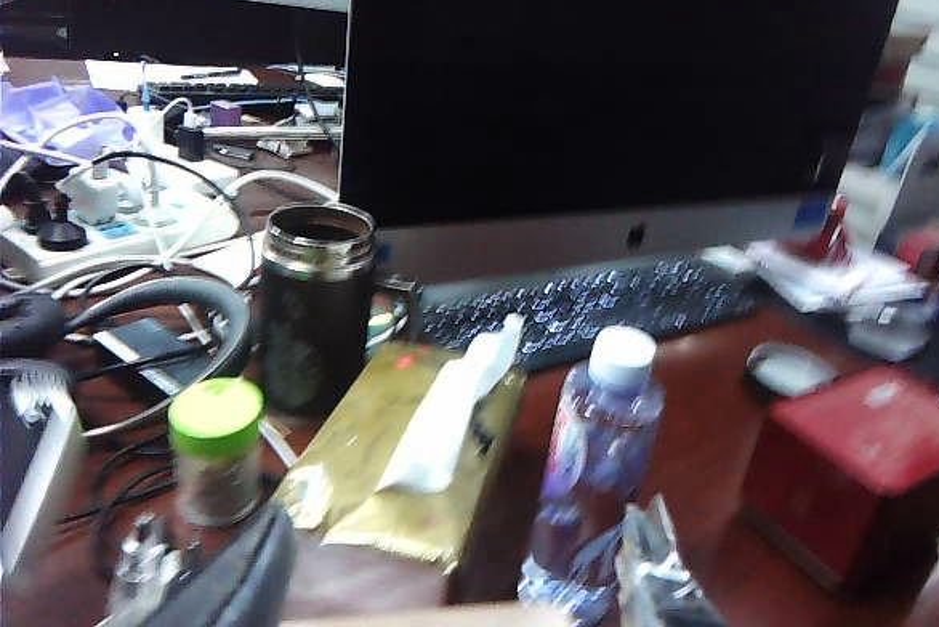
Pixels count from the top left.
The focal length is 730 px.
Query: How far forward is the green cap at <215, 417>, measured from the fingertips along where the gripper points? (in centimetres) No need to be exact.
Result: Approximately 25 cm.
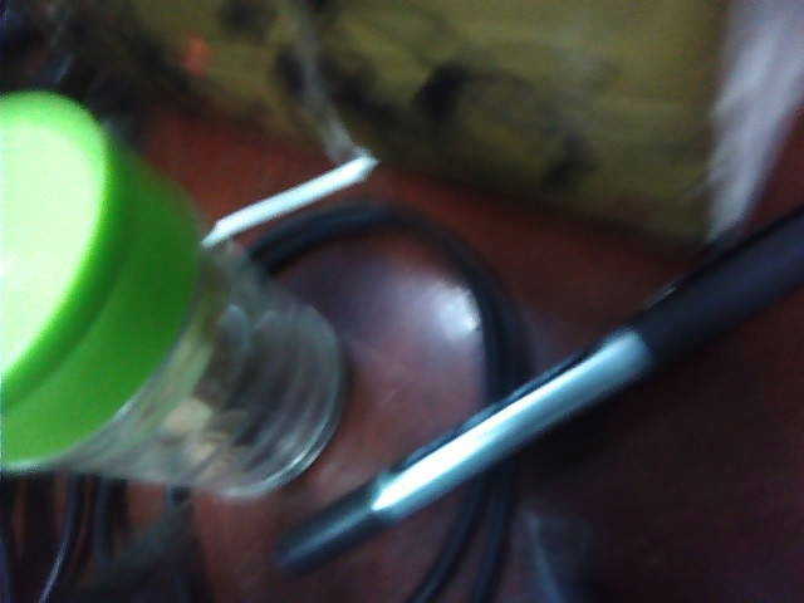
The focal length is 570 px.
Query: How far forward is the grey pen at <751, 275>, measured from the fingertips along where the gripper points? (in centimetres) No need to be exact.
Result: Approximately 3 cm.
